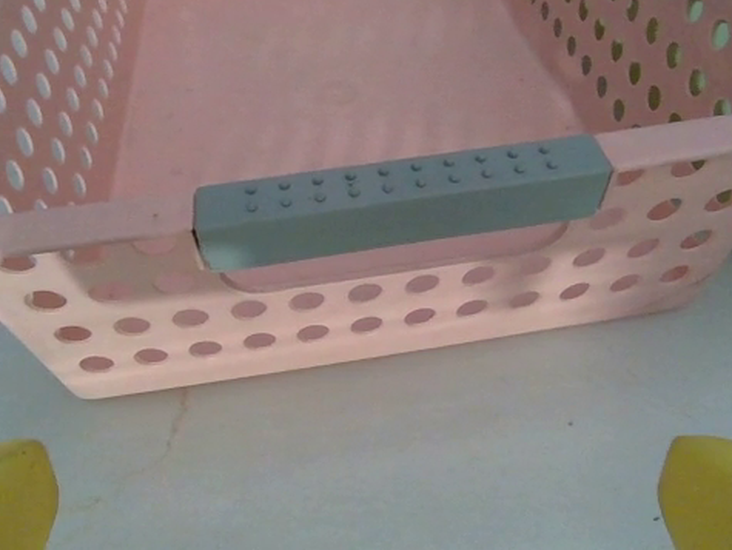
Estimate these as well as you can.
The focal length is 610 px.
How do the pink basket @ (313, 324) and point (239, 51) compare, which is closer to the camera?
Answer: the pink basket @ (313, 324)
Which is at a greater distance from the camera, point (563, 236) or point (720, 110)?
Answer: point (720, 110)
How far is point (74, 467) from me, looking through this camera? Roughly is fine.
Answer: 17 cm
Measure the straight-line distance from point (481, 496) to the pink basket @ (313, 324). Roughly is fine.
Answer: 6 cm
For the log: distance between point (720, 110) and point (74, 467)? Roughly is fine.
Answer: 21 cm
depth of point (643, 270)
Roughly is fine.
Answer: 17 cm
